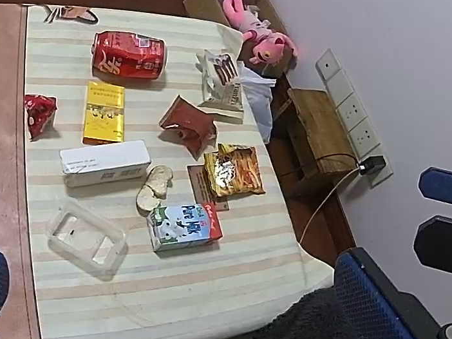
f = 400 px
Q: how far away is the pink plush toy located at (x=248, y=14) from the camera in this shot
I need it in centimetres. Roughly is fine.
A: 127 centimetres
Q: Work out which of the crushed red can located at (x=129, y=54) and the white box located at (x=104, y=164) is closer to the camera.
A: The white box
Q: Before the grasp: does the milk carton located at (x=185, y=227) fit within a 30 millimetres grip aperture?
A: No
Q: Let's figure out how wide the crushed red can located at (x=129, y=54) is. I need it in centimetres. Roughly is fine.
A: 7 centimetres
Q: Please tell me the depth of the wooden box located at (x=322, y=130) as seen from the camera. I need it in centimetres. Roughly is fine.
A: 108 centimetres
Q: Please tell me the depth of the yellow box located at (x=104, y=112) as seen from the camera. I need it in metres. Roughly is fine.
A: 0.56 metres
